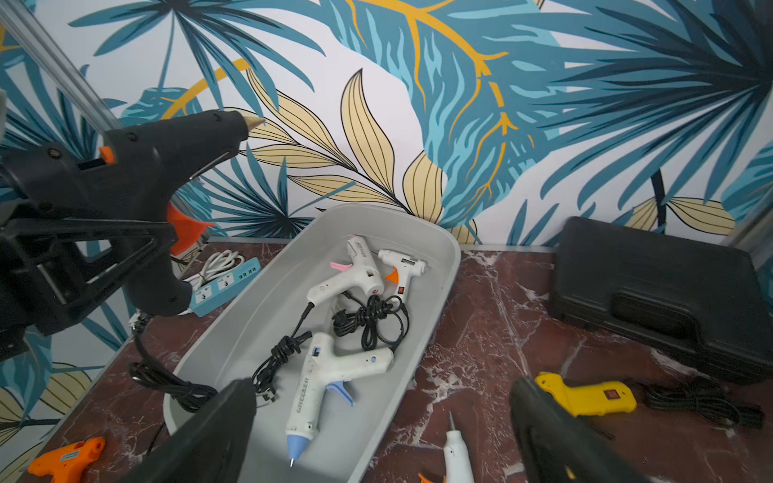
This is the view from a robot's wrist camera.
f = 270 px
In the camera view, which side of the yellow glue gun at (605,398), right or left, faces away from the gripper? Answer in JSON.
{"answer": "right"}

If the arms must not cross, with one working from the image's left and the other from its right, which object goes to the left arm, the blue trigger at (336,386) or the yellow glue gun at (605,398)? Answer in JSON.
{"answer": "the blue trigger"}

